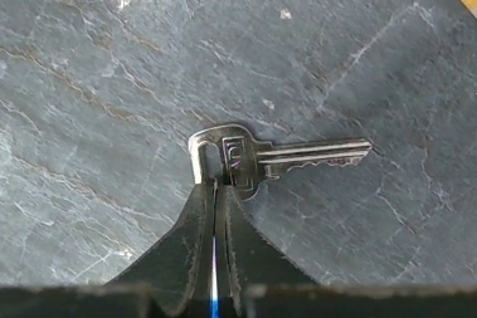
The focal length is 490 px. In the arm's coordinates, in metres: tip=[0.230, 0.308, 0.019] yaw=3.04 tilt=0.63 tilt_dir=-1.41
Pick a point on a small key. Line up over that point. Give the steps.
Small key: at (252, 160)
Going straight down, the gripper lands at: (220, 188)
Error right in the picture ≈ 0.010 m
Error up in the picture ≈ 0.010 m
Picture right, in the arm's axes = (cos(yaw), sin(yaw)) = (cos(3.04), sin(3.04)) = (-0.995, 0.101)
Picture up, in the arm's axes = (-sin(yaw), cos(yaw)) = (-0.101, -0.995)
Move = error right × picture right + error up × picture up = 0.010 × (-0.995, 0.101) + 0.010 × (-0.101, -0.995) = (-0.011, -0.009) m
Target = tip + move = (0.230, 0.308) + (-0.011, -0.009) = (0.219, 0.299) m
Distance to move = √((-0.011)² + (-0.009)²) = 0.014 m
Already lined up (within 0.02 m)? 0.014 < 0.02, so yes
